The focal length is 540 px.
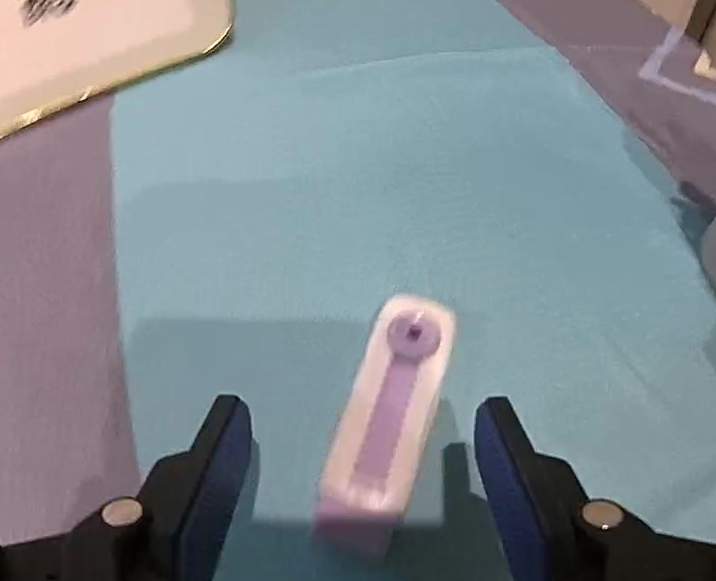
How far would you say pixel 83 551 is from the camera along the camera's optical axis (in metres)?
0.068

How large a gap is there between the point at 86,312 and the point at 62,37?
0.492ft

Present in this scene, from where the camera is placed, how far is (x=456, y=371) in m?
0.168

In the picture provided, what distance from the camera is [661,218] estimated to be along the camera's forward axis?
0.216 meters

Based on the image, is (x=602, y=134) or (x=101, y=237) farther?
(x=602, y=134)

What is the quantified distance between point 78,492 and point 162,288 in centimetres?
7.6

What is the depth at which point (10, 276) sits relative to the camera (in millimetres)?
176

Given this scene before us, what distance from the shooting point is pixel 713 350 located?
0.175m

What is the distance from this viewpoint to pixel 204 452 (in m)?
0.097

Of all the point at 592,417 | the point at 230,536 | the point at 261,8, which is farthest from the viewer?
the point at 261,8

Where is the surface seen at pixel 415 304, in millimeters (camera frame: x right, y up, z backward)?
(17, -4, -161)

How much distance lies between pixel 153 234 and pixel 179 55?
0.391 ft

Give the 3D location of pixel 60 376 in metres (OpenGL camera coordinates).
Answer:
(-0.097, -0.029, -0.156)

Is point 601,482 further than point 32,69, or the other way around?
point 32,69

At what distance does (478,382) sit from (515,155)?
4.57 inches

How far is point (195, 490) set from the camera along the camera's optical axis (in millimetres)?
86

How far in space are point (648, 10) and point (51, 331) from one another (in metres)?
0.470

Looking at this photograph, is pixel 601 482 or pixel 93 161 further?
pixel 93 161

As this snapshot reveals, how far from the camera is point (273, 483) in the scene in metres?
0.143

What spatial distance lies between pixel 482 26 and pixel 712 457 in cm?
27.5

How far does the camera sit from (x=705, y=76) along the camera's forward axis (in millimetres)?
302

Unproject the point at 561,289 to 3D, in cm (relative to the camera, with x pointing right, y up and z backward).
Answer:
(7.5, 0.0, -18.9)

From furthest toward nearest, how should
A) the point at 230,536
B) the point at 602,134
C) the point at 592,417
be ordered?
the point at 602,134 > the point at 592,417 > the point at 230,536
